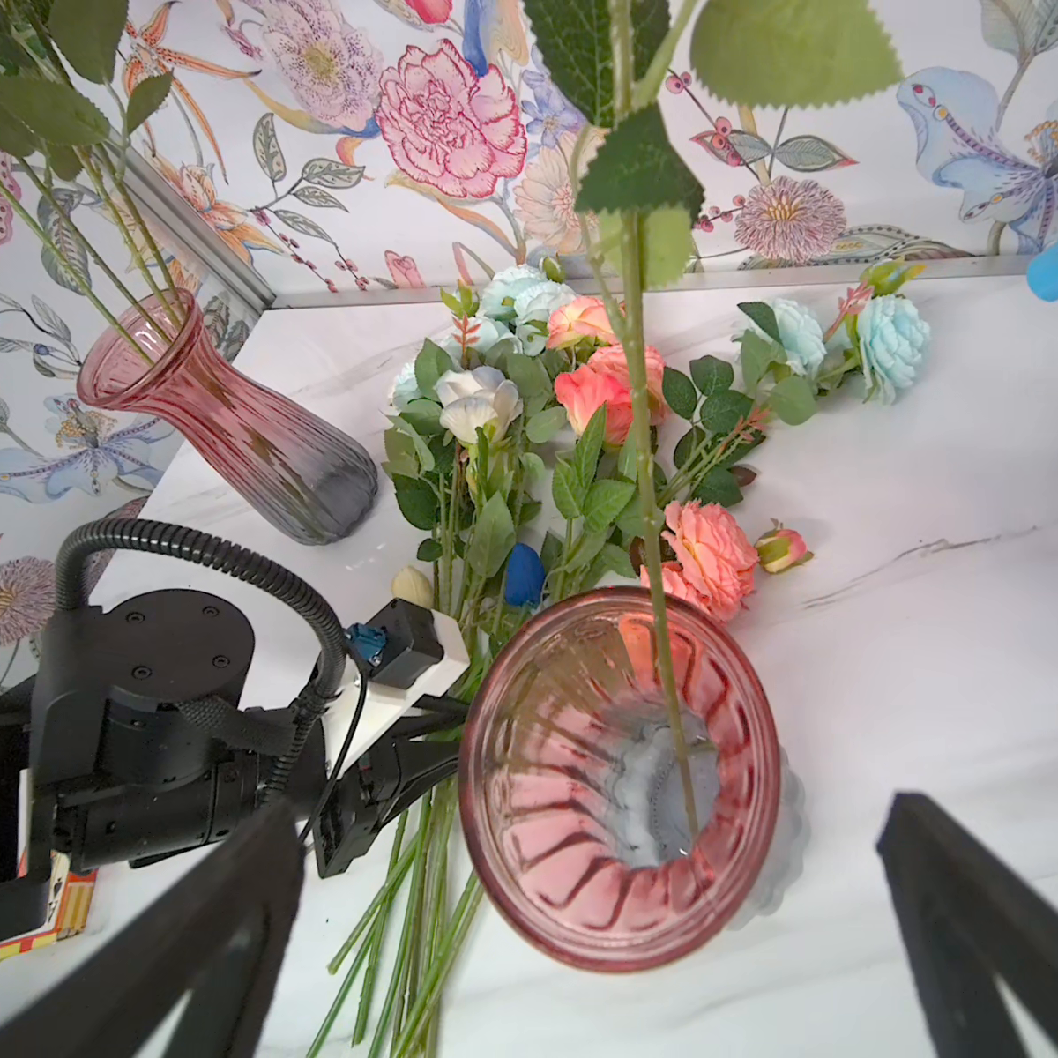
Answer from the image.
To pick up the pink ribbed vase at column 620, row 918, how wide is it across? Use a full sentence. The physical width of the pink ribbed vase at column 620, row 918 comes out to 3.8 in.
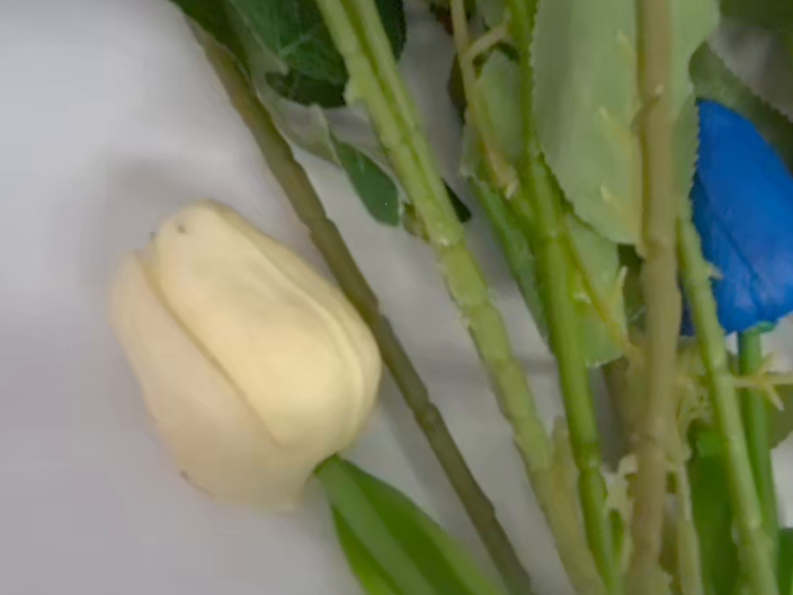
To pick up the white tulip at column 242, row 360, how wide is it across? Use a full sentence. The physical width of the white tulip at column 242, row 360 comes out to 1.5 in.
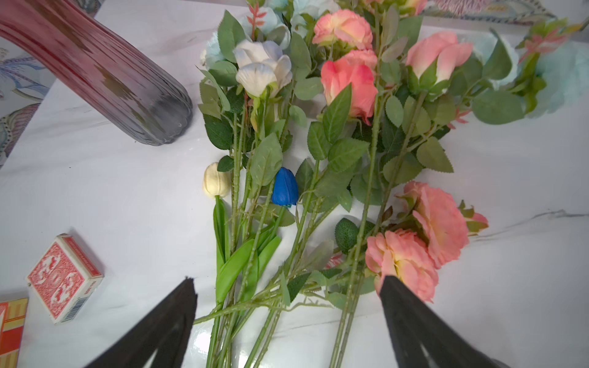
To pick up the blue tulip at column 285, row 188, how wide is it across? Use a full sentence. The physical width of the blue tulip at column 285, row 188 comes out to 1.1 in.
